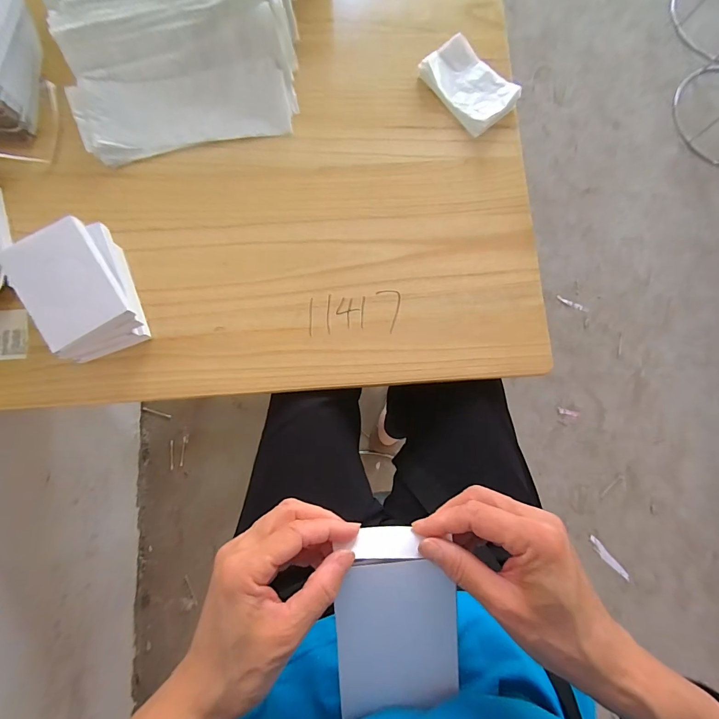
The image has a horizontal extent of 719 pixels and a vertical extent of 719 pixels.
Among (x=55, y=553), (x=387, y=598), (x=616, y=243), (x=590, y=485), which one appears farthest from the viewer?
(x=616, y=243)

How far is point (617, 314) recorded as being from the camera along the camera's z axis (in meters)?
0.971

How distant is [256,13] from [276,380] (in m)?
0.447

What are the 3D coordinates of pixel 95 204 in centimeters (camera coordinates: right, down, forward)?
(-32.7, -19.2, 45.8)

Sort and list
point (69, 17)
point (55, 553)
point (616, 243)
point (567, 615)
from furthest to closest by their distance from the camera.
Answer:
point (616, 243)
point (55, 553)
point (69, 17)
point (567, 615)

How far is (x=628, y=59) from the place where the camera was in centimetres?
106.0

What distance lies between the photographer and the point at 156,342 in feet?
1.470

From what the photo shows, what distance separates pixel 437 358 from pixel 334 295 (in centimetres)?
15.3

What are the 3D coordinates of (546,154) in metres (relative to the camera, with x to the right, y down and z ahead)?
(0.542, -0.595, 1.073)

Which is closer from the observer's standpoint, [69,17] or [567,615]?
[567,615]

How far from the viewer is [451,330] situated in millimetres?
474

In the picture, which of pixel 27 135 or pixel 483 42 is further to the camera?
pixel 483 42

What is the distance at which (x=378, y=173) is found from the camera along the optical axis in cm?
50.0

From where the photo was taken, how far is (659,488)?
91.7cm

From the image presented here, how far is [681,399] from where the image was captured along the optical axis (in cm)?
94.7

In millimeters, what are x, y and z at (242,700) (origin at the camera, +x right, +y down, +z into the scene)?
(-64, 188, 204)

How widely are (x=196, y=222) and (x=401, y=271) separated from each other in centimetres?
27.2

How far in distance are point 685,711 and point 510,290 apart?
401mm

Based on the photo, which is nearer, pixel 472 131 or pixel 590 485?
pixel 472 131

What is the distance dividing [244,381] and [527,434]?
736mm

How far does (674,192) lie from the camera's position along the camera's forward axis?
1.033m

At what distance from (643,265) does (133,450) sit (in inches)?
53.58

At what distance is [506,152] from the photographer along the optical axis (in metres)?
0.512
